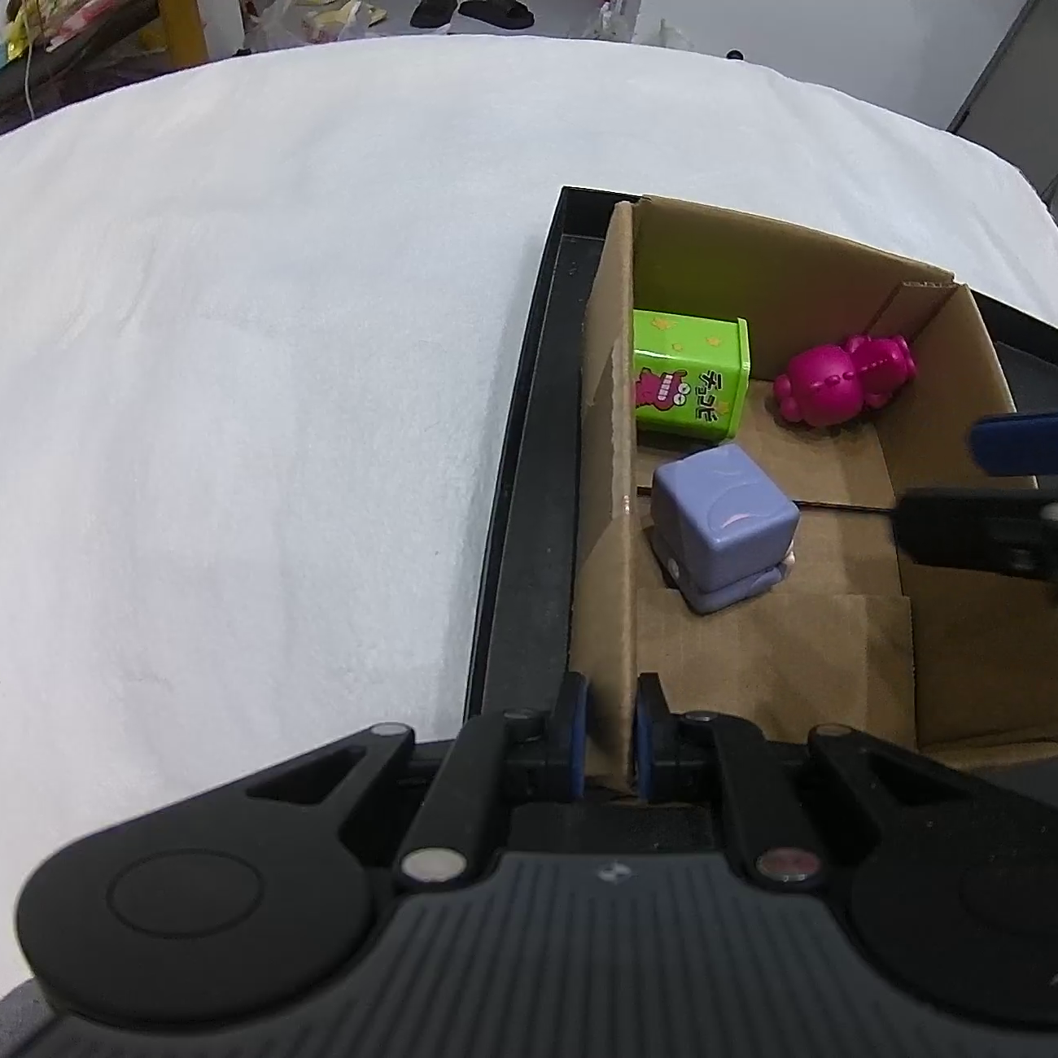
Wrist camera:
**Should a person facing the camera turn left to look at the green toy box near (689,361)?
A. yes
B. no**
A.

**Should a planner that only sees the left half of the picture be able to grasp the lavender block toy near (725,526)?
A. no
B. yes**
A.

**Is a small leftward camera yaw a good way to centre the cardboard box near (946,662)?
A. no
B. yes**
A.

